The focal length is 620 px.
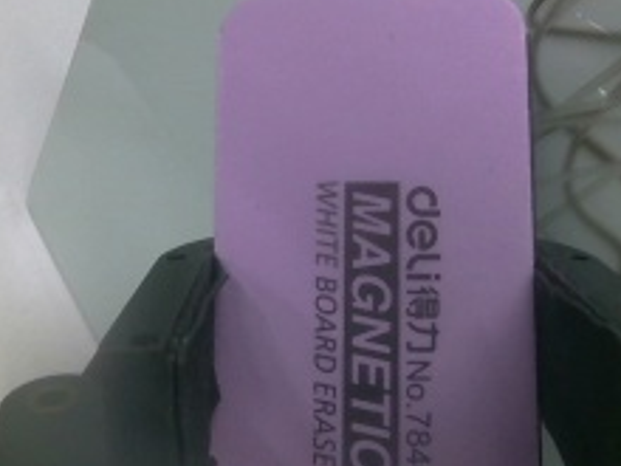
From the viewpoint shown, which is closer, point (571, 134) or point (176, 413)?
point (176, 413)

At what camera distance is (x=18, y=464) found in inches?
2.21

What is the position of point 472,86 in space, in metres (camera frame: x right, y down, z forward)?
(0.022, -0.020, 0.085)

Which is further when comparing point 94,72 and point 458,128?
point 94,72

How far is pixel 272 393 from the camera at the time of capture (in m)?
0.08

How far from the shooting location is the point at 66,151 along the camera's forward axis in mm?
240

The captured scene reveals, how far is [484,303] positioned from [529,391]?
0.51 inches

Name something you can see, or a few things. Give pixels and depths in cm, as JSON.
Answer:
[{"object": "flat purple rectangular whiteboard eraser", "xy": [374, 261], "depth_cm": 8.4}]

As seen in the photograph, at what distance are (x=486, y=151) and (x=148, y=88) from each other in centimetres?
14.1

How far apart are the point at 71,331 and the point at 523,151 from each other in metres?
0.20

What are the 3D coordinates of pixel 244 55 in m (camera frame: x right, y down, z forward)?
(-0.010, -0.026, 0.091)

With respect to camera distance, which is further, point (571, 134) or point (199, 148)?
point (199, 148)

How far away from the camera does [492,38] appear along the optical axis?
8.5 cm

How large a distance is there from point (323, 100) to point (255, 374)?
40 millimetres

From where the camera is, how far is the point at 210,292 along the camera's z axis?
3.36 inches

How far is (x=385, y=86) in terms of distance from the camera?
0.09 meters

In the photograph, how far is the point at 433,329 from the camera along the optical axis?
0.270 ft

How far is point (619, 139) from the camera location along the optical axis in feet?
0.36
